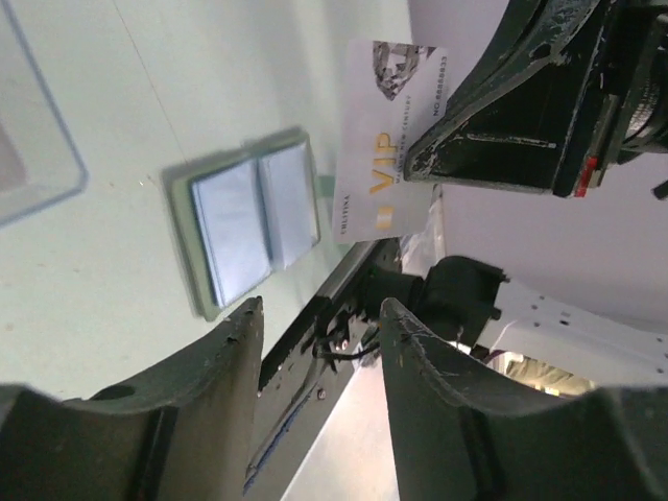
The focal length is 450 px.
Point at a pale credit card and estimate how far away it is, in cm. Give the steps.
Location: (396, 77)
Endpoints: (382, 238), (400, 43)
Size in the image = √((400 - 382)² + (238 - 43)²) = 196 px
Actual size ≈ 8.4 cm
Distance from the camera = focal length · actual size / size in the image = 450 · 8.4 / 196 = 19.3 cm
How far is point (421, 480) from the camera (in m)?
0.088
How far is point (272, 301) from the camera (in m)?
0.388
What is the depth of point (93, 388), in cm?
24.9
